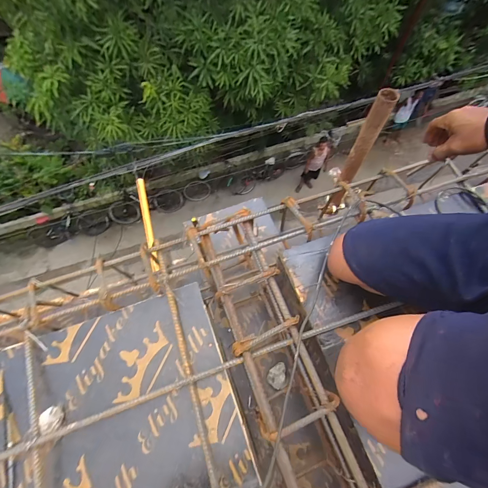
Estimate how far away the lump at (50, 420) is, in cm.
54.4
